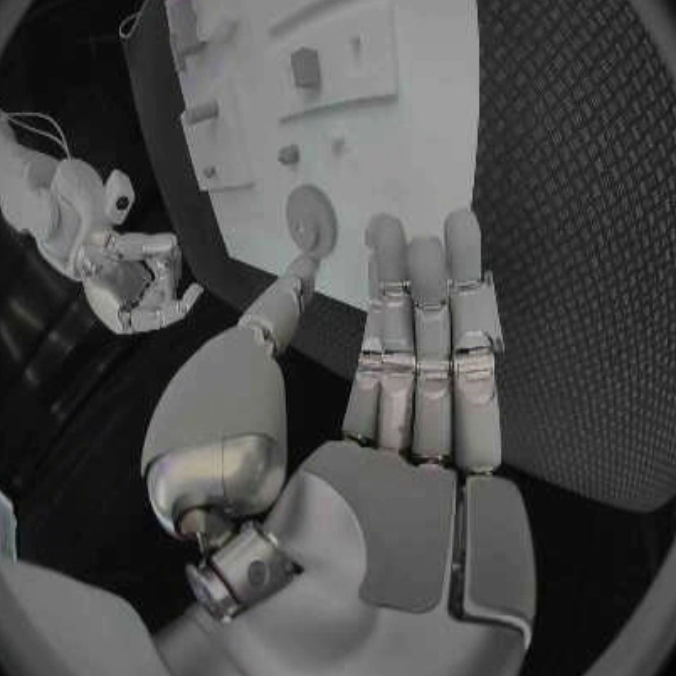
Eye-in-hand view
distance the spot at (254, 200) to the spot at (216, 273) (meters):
0.268
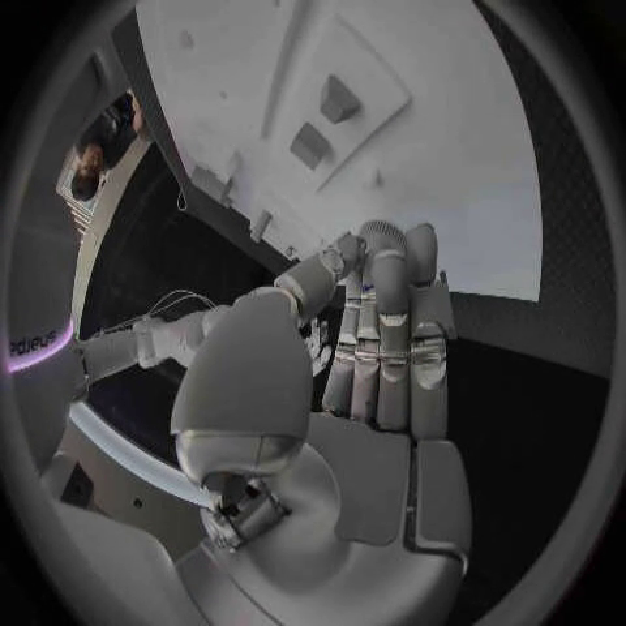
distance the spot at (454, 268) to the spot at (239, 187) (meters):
0.286
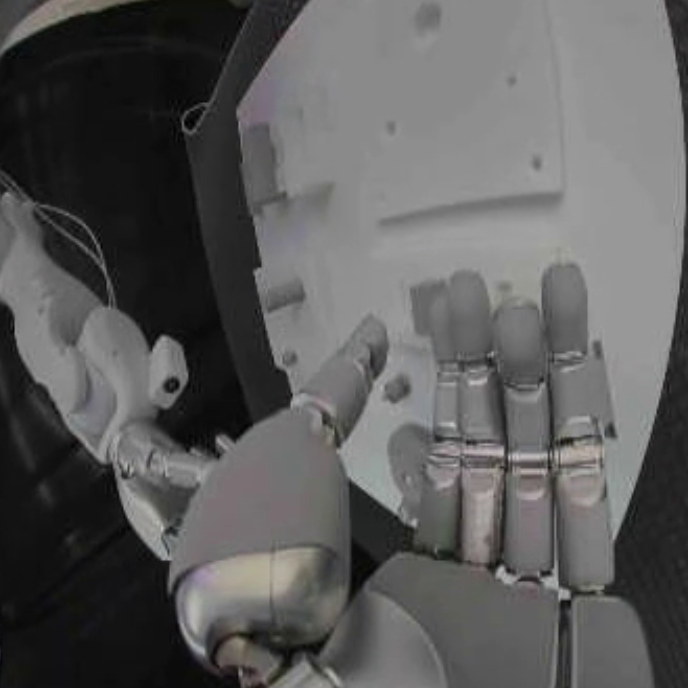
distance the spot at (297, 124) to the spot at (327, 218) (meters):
0.064
